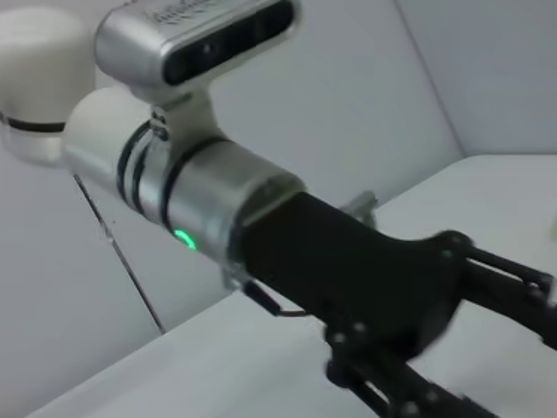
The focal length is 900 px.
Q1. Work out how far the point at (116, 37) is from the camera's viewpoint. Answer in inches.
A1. 15.7 inches

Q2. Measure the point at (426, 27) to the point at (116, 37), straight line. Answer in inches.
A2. 23.0 inches

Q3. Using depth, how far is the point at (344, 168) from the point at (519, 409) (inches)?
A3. 20.0 inches

